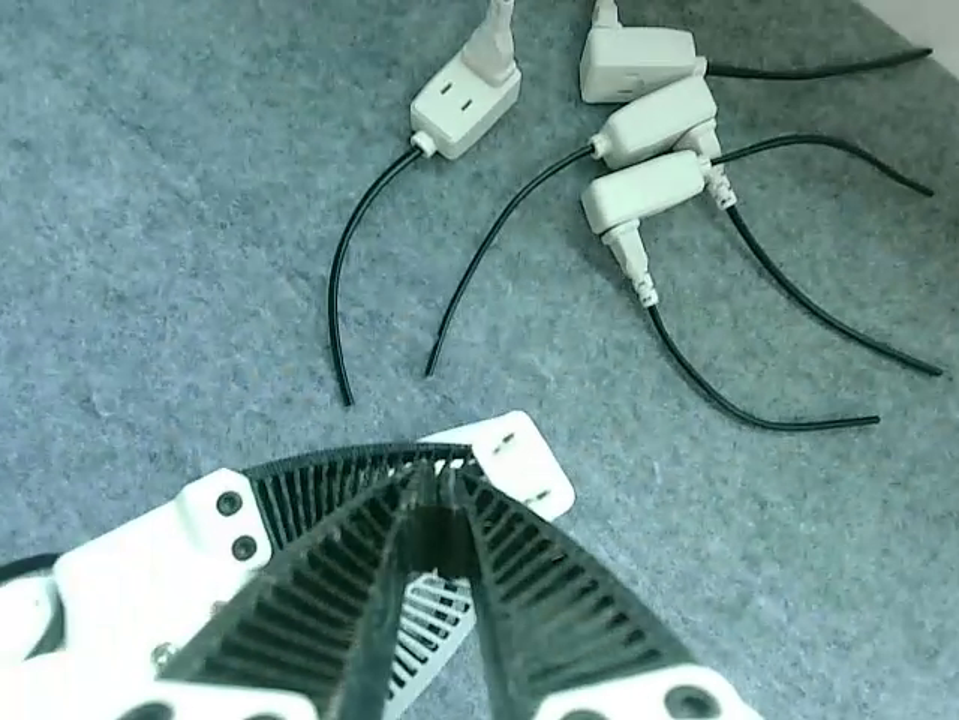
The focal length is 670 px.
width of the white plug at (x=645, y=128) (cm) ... 2.5
